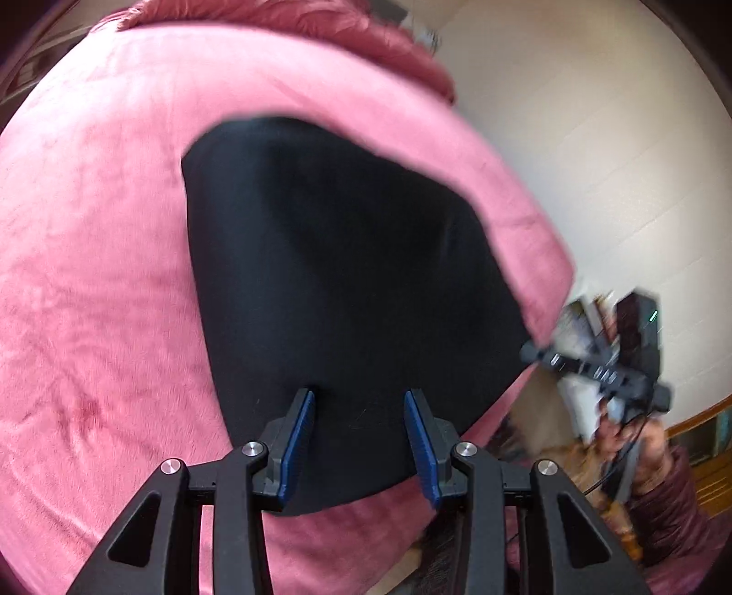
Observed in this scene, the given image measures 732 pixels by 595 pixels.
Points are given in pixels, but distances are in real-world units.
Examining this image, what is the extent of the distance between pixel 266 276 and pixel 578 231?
6.380 feet

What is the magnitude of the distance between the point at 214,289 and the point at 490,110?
2.237m

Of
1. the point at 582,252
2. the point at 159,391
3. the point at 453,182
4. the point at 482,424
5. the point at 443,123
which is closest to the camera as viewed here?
the point at 159,391

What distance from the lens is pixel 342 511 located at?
0.159 m

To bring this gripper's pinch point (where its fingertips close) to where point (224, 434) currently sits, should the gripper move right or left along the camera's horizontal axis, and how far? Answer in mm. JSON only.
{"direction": "left", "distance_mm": 80}

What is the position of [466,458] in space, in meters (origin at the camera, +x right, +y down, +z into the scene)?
(0.032, 0.042, 0.072)

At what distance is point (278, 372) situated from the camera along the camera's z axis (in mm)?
131

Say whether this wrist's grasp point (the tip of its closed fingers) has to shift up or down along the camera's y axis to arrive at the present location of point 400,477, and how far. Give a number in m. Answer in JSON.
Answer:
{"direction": "down", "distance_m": 0.053}

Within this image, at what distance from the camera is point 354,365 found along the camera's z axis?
144 mm

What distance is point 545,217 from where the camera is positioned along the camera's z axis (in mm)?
1056

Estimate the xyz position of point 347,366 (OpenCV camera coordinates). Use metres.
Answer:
(-0.006, 0.024, 0.142)

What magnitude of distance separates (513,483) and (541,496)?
12 mm

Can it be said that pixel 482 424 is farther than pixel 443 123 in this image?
No

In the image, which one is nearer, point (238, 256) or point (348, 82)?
point (238, 256)

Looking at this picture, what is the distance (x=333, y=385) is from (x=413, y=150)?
0.476m

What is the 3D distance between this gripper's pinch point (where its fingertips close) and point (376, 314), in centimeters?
4.9

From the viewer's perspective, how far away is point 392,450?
0.461ft

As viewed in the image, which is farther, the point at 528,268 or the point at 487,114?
the point at 487,114

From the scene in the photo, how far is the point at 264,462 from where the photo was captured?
0.074 metres

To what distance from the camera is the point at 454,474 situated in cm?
7.1

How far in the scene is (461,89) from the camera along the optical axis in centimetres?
152.6

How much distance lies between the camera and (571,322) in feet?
4.237

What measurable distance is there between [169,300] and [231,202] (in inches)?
2.89

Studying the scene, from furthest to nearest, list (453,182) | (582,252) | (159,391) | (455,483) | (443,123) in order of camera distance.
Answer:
(582,252), (443,123), (453,182), (159,391), (455,483)

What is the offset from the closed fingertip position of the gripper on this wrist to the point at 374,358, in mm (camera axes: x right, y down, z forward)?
(9, -13, 21)

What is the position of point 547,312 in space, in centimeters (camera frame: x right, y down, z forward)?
(41.2, -1.4, 51.7)

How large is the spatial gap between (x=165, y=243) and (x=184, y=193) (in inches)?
2.08
